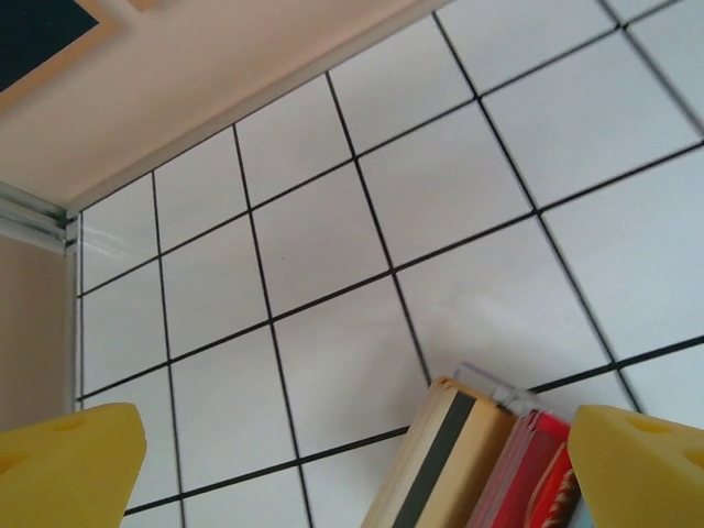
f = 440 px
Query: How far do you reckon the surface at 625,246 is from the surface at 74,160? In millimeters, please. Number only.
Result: 500
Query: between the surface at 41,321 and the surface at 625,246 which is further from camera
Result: surface at 41,321
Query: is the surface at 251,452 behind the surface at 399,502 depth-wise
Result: Yes
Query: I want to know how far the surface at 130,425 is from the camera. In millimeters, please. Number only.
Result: 89
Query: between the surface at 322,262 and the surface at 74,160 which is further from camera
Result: surface at 74,160
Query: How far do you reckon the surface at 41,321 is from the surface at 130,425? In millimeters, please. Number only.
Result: 436
